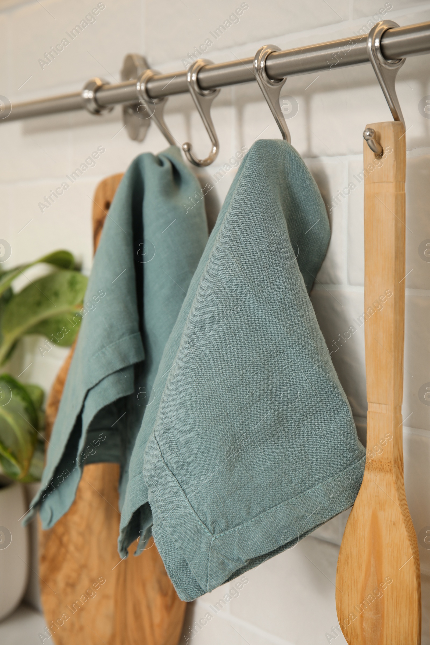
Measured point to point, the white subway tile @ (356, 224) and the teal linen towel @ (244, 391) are 13.1 cm apart.
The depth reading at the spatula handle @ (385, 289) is 41.9 cm.
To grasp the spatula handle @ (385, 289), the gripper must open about 2.1 cm.
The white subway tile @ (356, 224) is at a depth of 47.6 cm.
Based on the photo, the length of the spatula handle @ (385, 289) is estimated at 18.5 cm.
